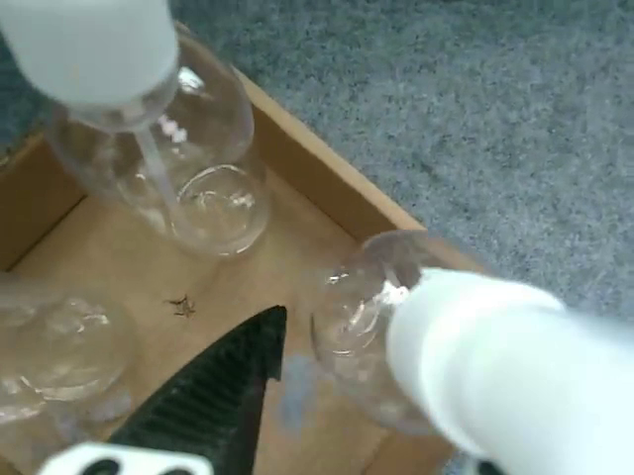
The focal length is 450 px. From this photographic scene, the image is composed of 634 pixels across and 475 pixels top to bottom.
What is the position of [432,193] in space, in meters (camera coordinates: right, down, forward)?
(0.042, -0.018, 0.183)

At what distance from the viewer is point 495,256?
18.0 centimetres

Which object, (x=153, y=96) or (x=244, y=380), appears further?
(x=244, y=380)

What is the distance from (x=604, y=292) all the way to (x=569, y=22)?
12.1cm

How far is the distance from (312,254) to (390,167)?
4.8 centimetres

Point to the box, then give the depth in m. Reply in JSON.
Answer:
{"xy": [327, 188], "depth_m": 0.153}

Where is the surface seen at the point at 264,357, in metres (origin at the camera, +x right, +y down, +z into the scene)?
(-0.016, 0.029, 0.109)

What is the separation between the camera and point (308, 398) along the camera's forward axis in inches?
6.56

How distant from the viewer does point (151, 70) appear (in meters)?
0.07

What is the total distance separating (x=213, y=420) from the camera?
8.7 cm

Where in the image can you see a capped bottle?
(367, 326)

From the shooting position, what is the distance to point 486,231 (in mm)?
182

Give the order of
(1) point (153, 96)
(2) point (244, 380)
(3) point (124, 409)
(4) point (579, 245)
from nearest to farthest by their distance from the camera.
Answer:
(1) point (153, 96)
(2) point (244, 380)
(3) point (124, 409)
(4) point (579, 245)

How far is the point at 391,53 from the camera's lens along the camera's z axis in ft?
0.63

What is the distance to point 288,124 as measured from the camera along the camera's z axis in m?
0.14

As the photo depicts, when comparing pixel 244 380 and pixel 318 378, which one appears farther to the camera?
pixel 318 378

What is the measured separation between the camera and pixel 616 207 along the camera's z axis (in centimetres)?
18.8

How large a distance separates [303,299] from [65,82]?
12.0cm

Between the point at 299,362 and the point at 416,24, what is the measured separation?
15.1cm
